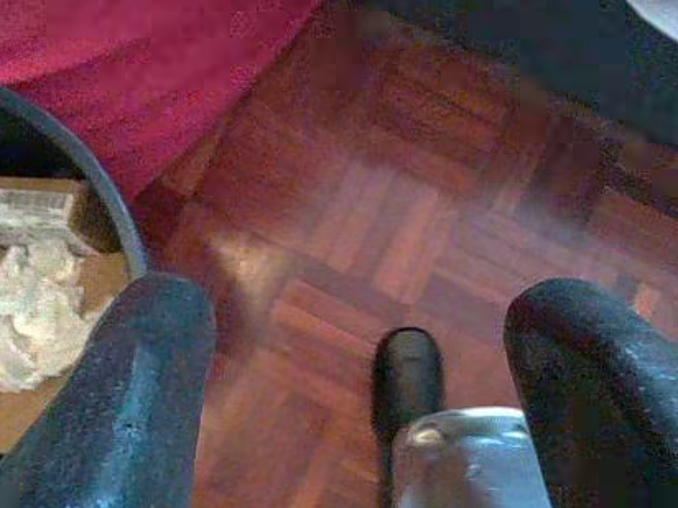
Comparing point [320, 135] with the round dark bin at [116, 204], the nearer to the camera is the round dark bin at [116, 204].
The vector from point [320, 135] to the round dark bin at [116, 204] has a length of 0.301 m.
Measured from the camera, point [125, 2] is 0.418 m away.
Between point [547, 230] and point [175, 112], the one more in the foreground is point [175, 112].
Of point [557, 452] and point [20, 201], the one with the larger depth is point [20, 201].
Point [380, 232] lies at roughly 0.673 m from the camera.
